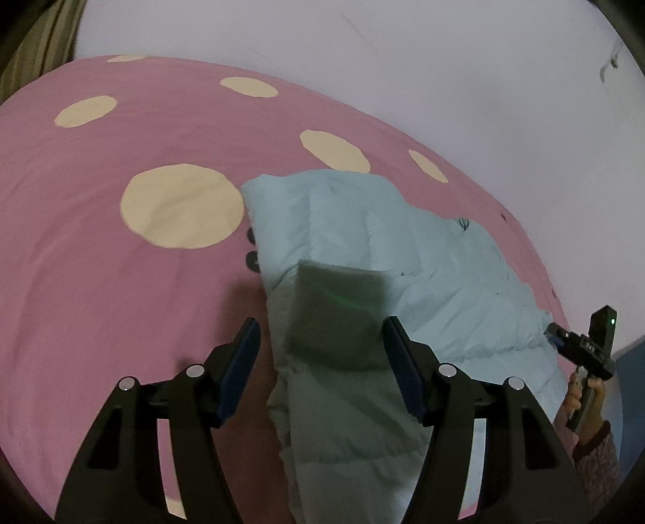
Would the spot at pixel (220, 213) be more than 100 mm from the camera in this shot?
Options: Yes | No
Yes

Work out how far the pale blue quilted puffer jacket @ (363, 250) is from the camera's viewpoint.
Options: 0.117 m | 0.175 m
0.175 m

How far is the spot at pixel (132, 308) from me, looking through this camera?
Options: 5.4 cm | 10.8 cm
10.8 cm

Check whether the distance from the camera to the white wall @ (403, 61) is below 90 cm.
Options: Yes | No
Yes

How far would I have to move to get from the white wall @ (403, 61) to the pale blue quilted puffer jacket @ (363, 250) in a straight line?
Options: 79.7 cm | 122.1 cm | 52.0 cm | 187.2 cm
52.0 cm

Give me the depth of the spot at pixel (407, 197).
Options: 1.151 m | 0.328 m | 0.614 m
0.328 m

